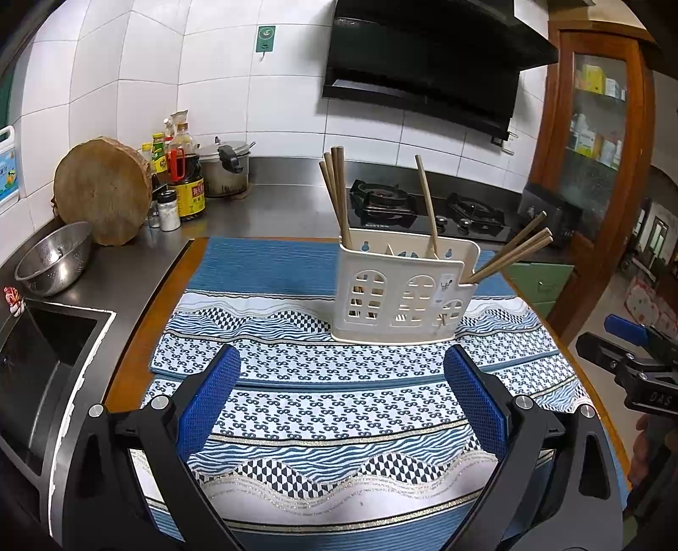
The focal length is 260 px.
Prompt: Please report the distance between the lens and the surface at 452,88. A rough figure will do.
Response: Maybe 82 centimeters.

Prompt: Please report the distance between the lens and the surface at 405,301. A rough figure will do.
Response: Maybe 31 centimeters.

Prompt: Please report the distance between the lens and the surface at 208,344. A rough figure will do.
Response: Maybe 31 centimeters.

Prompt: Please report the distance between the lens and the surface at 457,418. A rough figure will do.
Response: Maybe 26 centimeters.

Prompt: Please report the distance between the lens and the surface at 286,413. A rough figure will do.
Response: Maybe 25 centimeters.

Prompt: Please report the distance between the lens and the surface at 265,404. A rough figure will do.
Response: Maybe 26 centimeters.

